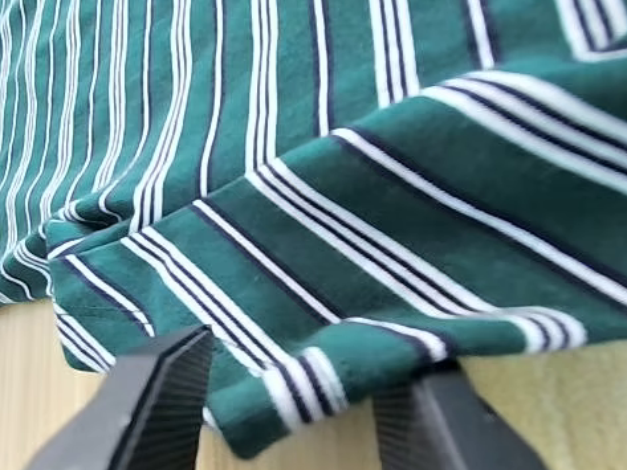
### I want to know how far the spot at (138, 466) is from the camera. Report lengths in m. Return JSON.
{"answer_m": 0.056}

### Looking at this photo, what's the depth of the spot at (423, 374), in m? Return JSON.
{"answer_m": 0.074}

### What's the depth of the spot at (536, 389) in this frame, in m? Return JSON.
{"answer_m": 0.083}

### Depth to the spot at (145, 50), please. Report lengths in m. Return JSON.
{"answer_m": 0.183}

### depth from camera for the spot at (444, 88)
Report lengths in m. Return JSON.
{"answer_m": 0.100}

### Where along the depth axis is the spot at (210, 203), counting from the camera, in m? Return JSON.
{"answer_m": 0.126}

